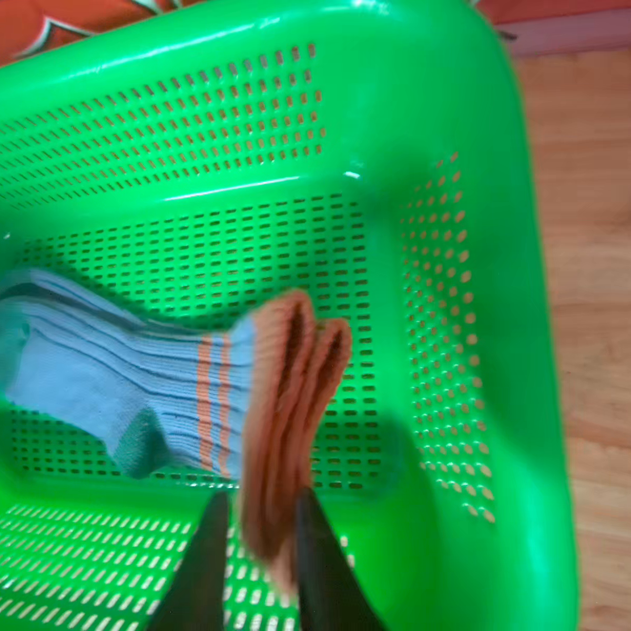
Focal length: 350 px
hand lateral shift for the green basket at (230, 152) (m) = 0.022 left
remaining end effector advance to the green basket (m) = 0.170
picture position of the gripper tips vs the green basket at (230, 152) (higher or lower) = lower
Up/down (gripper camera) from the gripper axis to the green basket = up
